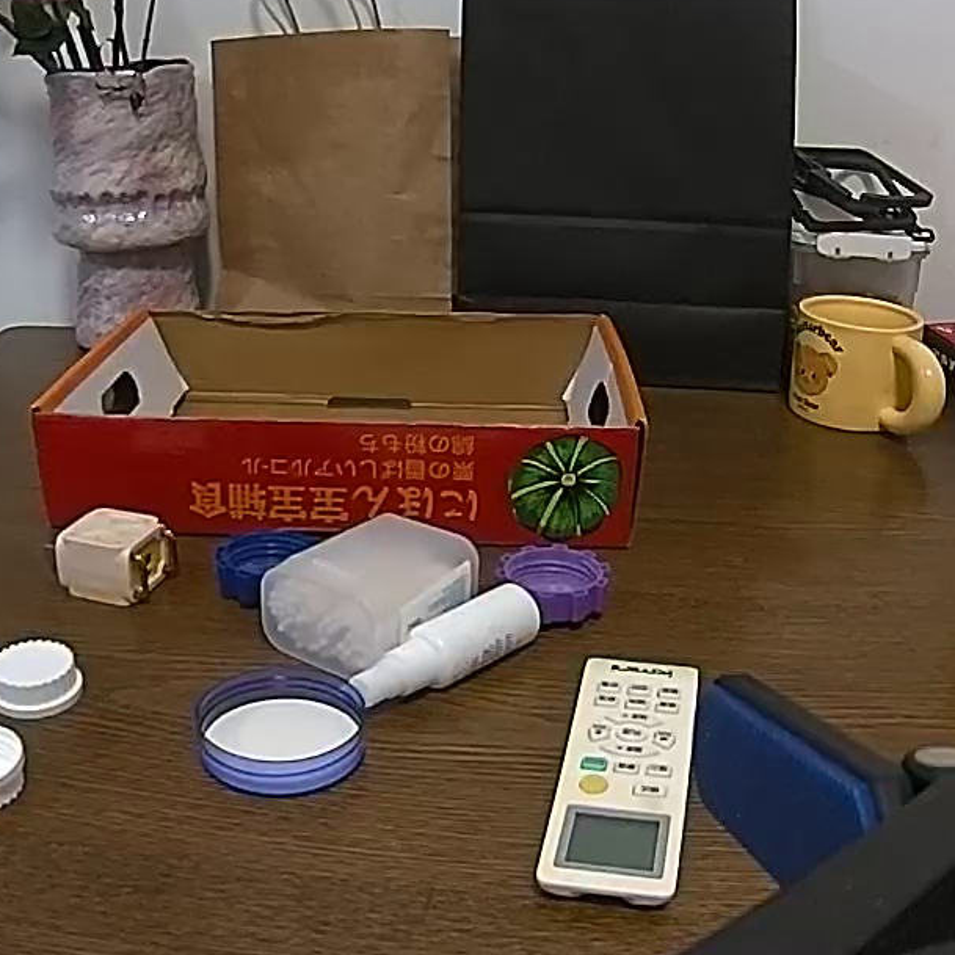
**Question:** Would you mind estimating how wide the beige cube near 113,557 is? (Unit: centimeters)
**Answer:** ~6.1 centimeters

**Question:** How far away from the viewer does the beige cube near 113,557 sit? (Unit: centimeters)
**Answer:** ~56.0 centimeters

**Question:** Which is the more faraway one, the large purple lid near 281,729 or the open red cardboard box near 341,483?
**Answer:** the open red cardboard box

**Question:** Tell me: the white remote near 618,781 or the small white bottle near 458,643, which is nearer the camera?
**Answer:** the white remote

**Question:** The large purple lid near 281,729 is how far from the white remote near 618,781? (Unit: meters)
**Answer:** ~0.138 meters

